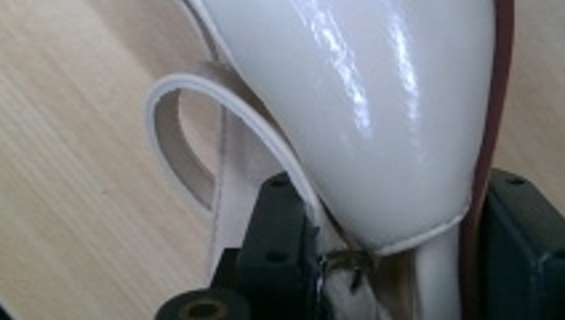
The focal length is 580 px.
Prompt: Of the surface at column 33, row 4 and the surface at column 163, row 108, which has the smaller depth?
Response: The surface at column 163, row 108.

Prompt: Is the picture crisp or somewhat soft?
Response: The picture is somewhat soft and low in detail.

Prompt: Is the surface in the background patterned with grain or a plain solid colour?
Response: It is a light tan surface with a visible grain pattern.

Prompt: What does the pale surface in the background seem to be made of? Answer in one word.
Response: Wood

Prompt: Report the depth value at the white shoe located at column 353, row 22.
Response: 2.6 inches.

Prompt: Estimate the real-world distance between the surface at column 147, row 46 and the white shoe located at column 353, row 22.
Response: 4.0 inches.

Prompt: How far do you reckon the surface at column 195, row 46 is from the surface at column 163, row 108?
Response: 1.1 inches.

